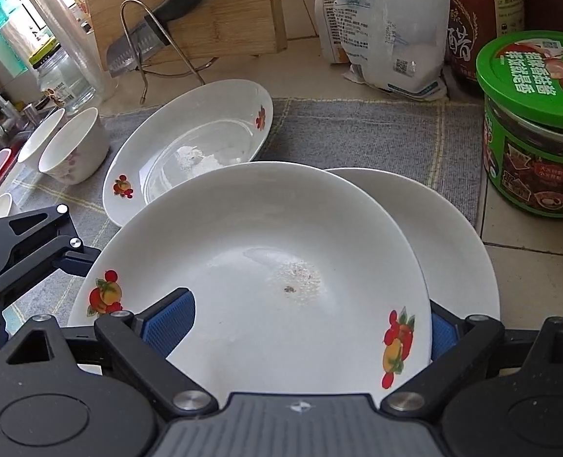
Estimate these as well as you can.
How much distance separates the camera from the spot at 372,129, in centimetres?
27.3 centimetres.
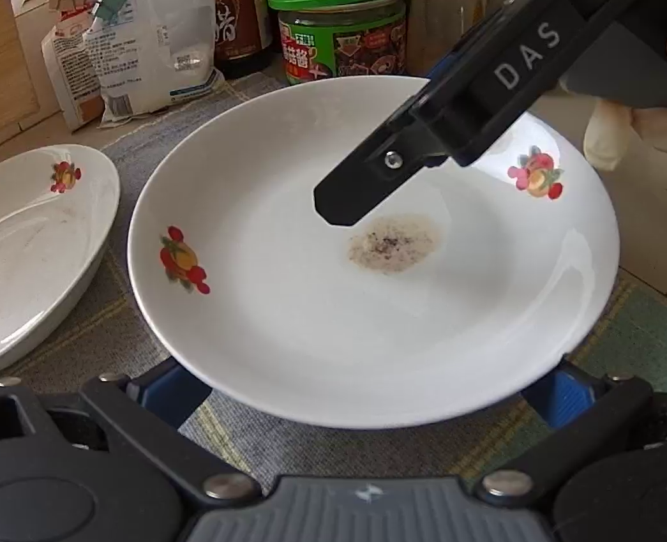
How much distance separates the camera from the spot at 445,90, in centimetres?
9.8 centimetres.
